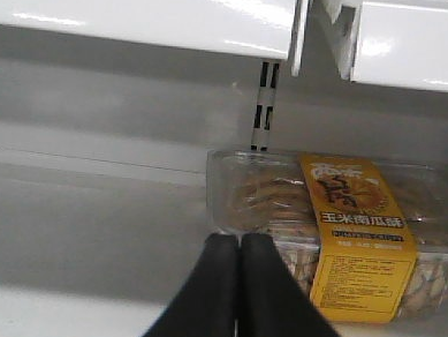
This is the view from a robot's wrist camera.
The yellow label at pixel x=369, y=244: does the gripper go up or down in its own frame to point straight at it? down
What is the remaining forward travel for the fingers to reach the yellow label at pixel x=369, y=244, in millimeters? 264 millimeters
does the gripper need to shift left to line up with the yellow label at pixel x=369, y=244 no
